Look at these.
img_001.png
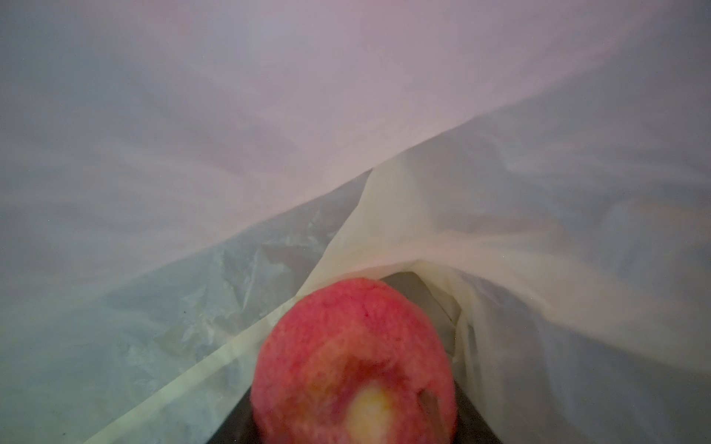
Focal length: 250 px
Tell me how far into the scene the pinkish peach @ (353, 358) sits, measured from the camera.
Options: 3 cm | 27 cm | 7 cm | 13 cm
7 cm
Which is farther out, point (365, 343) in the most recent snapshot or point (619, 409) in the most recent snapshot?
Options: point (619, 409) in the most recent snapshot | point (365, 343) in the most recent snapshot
point (619, 409) in the most recent snapshot
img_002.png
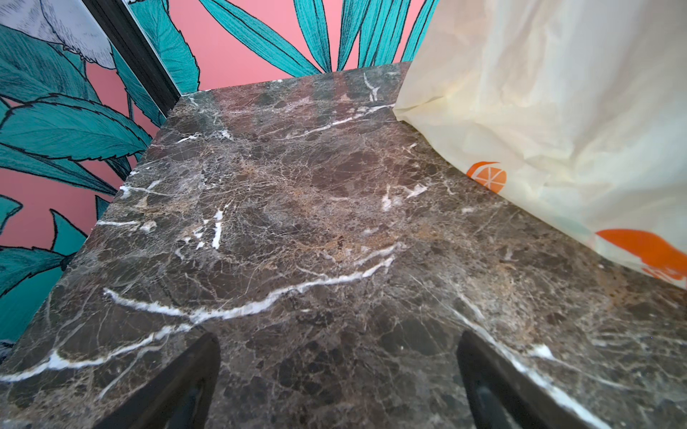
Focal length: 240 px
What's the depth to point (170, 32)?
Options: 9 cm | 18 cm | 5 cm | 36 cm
36 cm
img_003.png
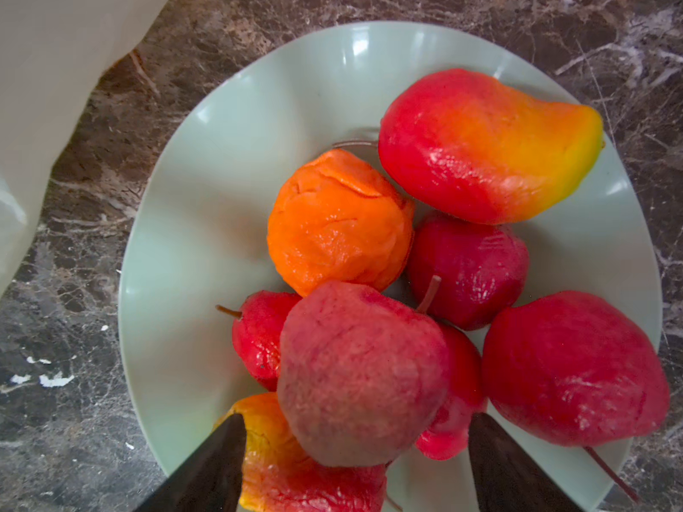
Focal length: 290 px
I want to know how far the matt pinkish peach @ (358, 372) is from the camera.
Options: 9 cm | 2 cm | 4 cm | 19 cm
9 cm
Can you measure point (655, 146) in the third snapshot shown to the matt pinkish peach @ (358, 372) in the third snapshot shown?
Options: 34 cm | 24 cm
24 cm
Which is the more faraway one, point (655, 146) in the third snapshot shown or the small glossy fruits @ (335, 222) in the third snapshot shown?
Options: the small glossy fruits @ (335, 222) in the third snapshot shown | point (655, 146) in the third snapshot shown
point (655, 146) in the third snapshot shown
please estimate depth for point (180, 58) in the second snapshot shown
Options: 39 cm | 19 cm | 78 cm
39 cm
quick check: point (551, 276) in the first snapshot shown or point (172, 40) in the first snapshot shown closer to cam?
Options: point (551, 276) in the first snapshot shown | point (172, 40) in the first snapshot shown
point (551, 276) in the first snapshot shown
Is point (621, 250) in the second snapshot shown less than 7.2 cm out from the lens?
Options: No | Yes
No
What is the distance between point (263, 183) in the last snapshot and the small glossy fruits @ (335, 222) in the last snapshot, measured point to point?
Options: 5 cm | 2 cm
5 cm
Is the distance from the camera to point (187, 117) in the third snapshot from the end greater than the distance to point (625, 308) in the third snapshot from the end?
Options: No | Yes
Yes
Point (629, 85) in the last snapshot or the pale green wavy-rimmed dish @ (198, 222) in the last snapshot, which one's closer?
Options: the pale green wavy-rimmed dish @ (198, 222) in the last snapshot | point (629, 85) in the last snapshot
the pale green wavy-rimmed dish @ (198, 222) in the last snapshot
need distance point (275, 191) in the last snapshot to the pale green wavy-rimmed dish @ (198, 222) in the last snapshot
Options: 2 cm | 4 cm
4 cm
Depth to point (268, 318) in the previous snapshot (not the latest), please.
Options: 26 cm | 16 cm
16 cm
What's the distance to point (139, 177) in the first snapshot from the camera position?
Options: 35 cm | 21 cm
21 cm
